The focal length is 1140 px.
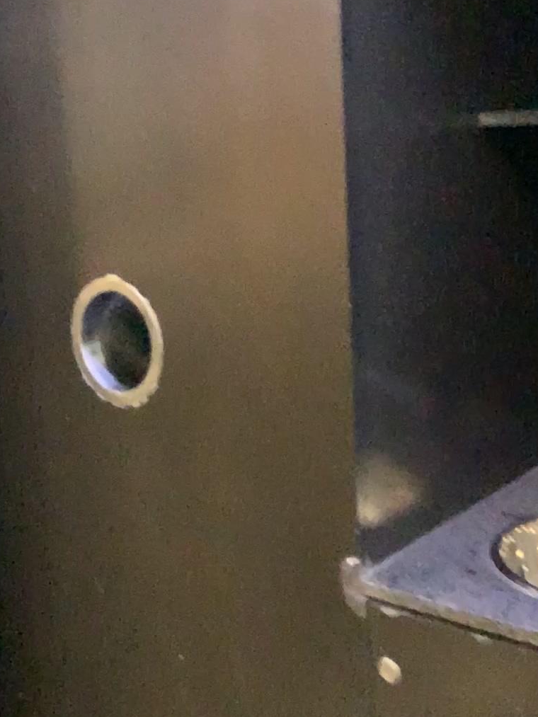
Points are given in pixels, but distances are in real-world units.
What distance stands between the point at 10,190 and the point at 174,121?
361mm

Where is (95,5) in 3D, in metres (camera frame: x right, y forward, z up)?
(-0.23, 1.50, 0.47)

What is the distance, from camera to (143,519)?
5.40 feet

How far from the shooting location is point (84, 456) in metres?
1.70

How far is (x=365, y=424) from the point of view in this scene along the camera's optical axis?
4.49ft

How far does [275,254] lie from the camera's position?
1.39 metres

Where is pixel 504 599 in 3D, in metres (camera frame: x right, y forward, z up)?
(0.28, 1.37, -0.29)

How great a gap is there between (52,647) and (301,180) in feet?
3.02

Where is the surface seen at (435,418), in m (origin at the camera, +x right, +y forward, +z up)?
(0.22, 1.50, -0.08)

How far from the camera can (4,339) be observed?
5.82 ft

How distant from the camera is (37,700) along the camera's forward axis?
1895mm

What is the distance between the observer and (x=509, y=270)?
164 centimetres

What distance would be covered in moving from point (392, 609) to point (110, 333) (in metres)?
0.59

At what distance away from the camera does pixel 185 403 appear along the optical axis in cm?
154

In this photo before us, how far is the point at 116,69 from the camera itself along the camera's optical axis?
58.9 inches
